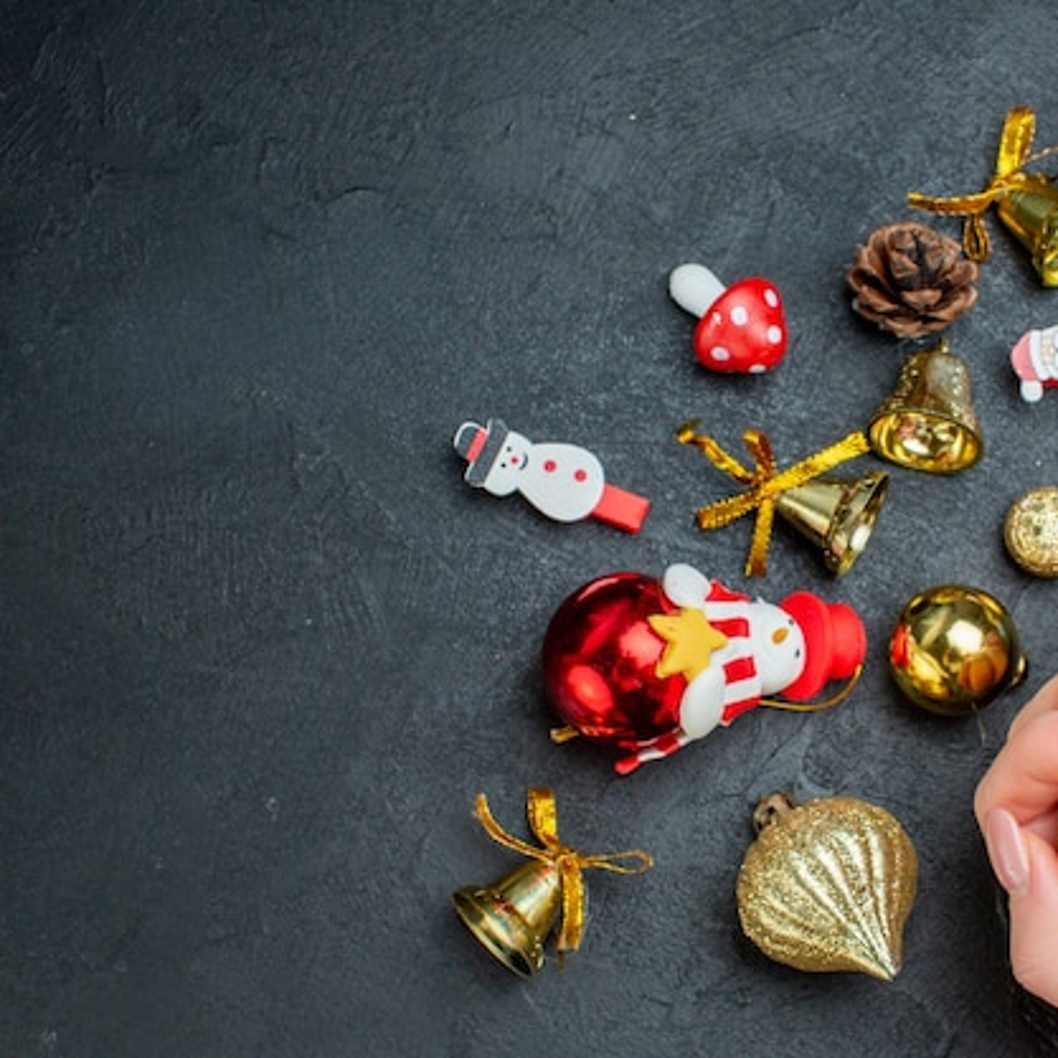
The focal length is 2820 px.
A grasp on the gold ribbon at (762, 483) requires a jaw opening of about 4.7cm.
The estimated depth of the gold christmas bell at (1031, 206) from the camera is 74.2cm.
